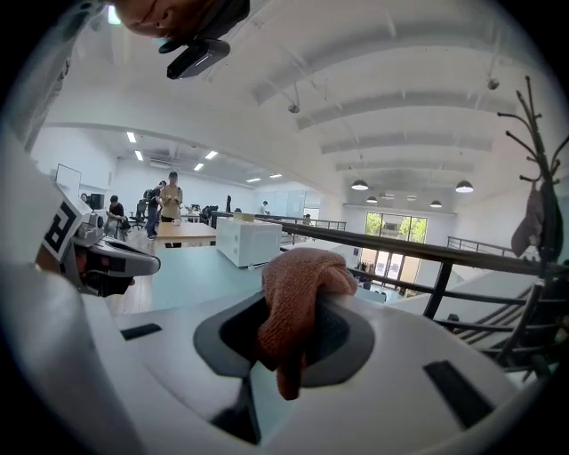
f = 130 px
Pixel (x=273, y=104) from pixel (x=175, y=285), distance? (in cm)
I'd say 386.8 centimetres.
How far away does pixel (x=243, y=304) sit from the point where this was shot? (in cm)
It's 7.2 centimetres away.
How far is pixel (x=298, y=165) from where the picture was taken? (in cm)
404.4 centimetres.
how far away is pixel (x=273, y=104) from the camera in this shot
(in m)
It's 2.648 metres away.
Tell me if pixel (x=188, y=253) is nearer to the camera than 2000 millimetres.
Yes
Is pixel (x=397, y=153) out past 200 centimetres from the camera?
Yes
